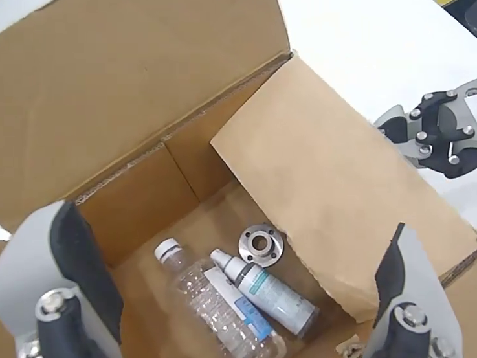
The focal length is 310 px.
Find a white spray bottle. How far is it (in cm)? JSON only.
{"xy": [267, 300], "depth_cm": 32.8}
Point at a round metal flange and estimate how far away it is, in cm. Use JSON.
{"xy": [261, 245], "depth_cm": 36.7}
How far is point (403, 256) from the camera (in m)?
0.103
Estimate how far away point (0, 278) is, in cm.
7.7
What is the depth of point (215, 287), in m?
0.351
